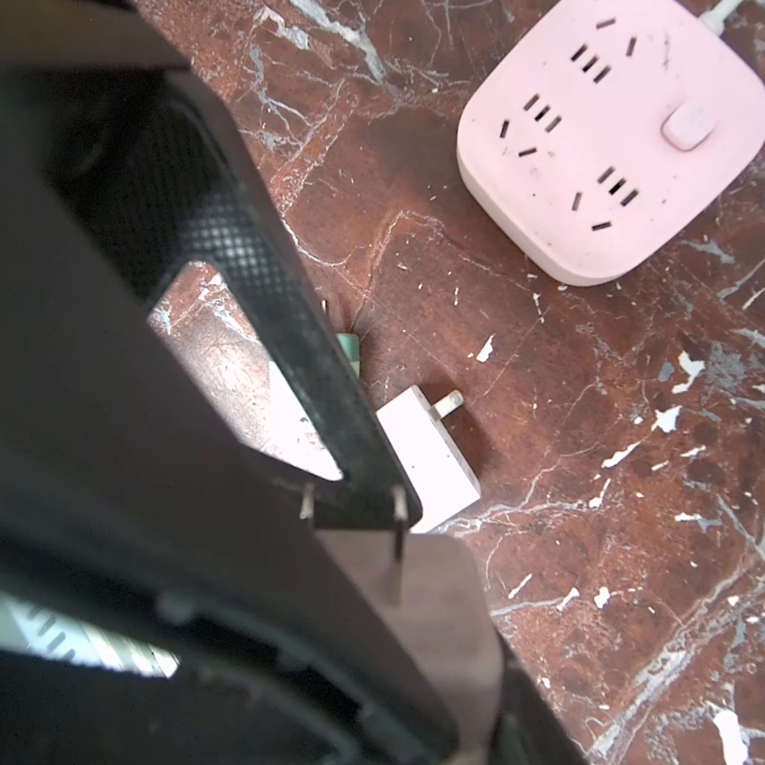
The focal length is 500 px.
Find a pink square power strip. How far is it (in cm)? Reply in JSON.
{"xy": [612, 128], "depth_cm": 20.1}
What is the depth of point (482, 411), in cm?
24.3
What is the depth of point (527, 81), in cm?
20.9
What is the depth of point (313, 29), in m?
0.265
